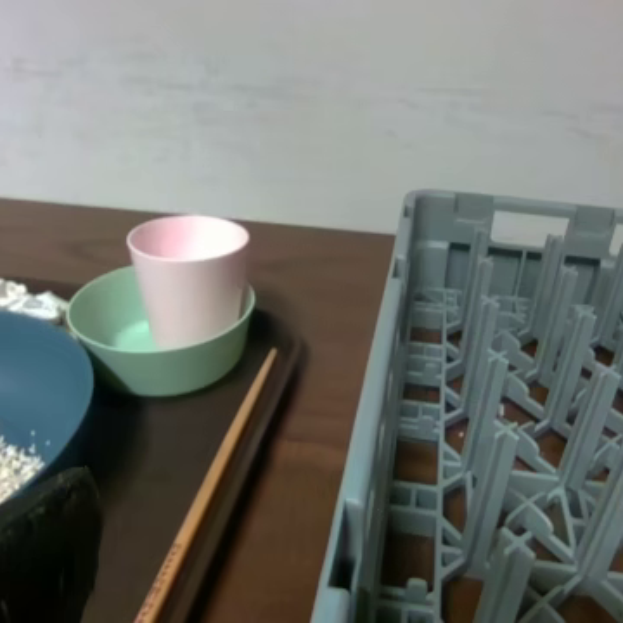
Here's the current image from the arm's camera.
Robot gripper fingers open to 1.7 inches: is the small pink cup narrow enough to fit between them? no
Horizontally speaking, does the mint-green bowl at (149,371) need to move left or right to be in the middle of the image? right
